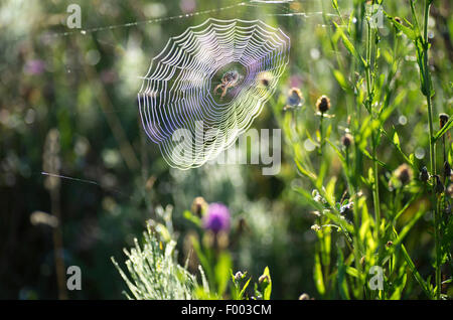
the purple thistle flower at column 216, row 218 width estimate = 1.2 inches.
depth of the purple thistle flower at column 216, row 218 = 36.3 inches.
